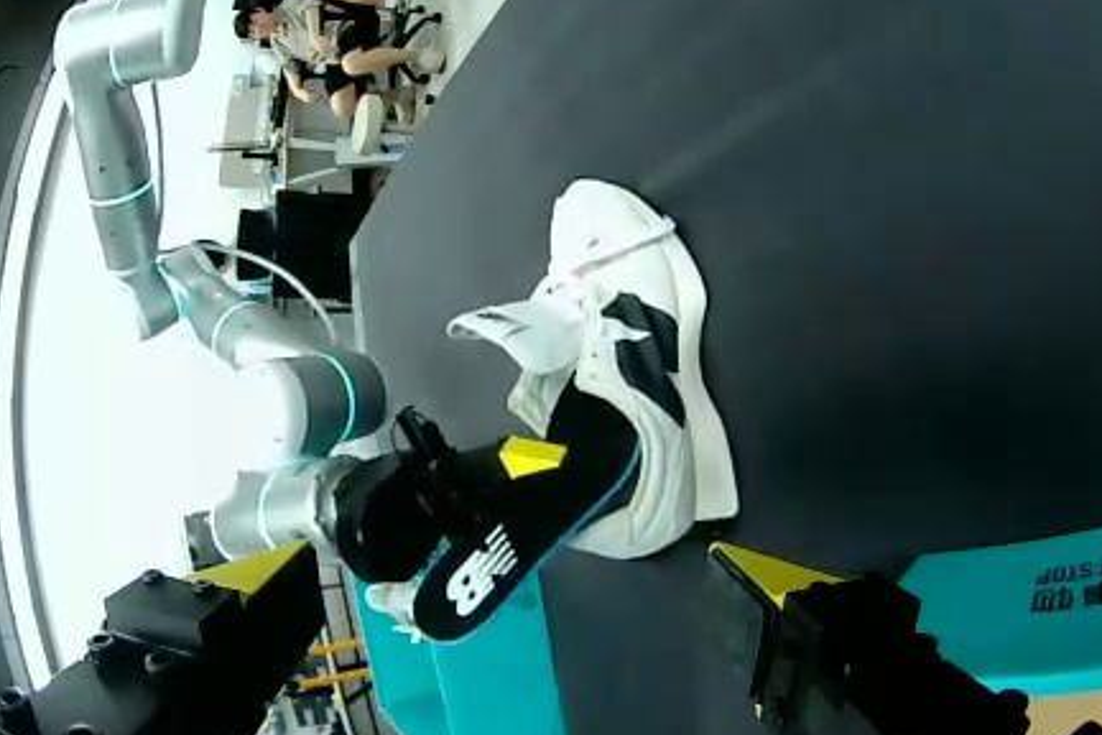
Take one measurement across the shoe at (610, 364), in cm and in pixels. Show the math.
True size ≈ 21.1 cm
Edge pixels: (551, 261), (701, 520)
Size in pixels = √((701 − 551)² + (520 − 261)²) = 299 px
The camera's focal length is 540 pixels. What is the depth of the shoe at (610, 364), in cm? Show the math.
Depth = focal length × true size / size in pixels = 540 × 21.1 / 299 = 38.1 cm
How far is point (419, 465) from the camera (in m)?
0.381
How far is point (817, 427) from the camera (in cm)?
29.2
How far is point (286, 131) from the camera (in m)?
2.926
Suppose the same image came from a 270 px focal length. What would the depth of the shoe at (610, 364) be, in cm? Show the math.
Depth = focal length × true size / size in pixels = 270 × 21.1 / 299 = 19.1 cm
